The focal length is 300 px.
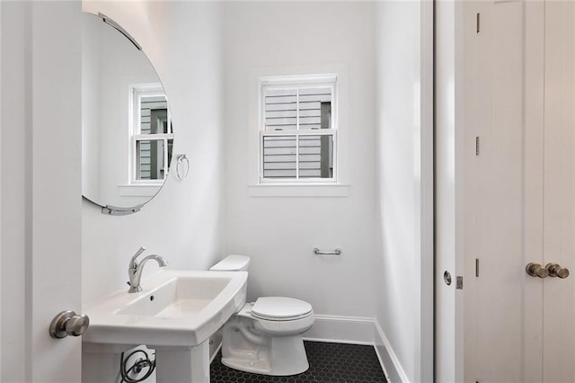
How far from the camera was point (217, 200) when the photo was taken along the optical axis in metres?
2.33

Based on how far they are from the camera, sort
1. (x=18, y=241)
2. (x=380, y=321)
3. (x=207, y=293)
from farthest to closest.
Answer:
1. (x=380, y=321)
2. (x=207, y=293)
3. (x=18, y=241)

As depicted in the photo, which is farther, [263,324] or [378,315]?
[378,315]

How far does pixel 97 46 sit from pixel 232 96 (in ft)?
4.68

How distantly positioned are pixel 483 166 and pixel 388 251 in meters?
1.05

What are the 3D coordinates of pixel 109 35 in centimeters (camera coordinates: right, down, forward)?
(-71, -62, 119)

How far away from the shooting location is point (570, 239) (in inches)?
41.3

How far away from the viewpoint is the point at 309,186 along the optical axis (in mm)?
2432

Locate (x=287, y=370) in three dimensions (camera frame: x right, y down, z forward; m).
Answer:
(0.00, 1.15, 1.91)

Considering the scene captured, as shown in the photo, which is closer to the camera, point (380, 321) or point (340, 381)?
point (340, 381)

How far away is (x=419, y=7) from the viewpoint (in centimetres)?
124

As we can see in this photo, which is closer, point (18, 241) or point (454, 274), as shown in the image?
point (18, 241)

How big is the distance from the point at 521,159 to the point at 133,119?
1.55 metres

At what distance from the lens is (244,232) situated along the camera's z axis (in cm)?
250

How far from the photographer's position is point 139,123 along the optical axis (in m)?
1.38

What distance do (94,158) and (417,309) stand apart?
56.3 inches

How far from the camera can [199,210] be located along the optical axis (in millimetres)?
1987

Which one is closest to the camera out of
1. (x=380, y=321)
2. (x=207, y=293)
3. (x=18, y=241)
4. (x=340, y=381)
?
(x=18, y=241)

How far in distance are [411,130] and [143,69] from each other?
128cm

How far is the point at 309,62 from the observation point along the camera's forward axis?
7.99 feet

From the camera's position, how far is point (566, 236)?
105cm

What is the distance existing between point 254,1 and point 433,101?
6.45 feet

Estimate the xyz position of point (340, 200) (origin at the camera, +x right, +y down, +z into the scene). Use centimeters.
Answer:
(42, 8, 240)
